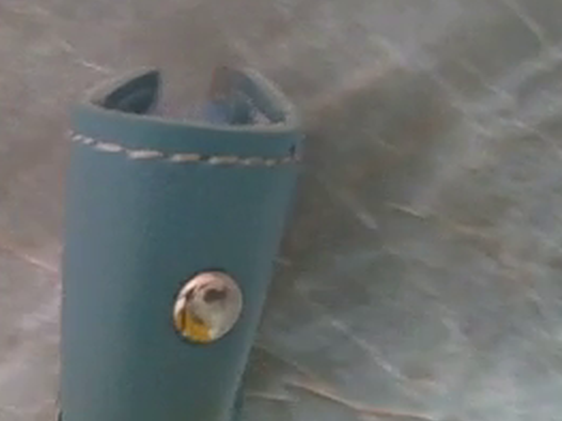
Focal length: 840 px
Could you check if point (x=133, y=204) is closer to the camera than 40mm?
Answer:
no
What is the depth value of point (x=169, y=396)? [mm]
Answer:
78mm
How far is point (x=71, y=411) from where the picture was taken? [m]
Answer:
0.081m
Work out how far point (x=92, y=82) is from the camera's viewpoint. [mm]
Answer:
156mm
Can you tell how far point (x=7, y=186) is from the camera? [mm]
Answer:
164mm
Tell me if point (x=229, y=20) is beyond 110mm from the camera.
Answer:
yes
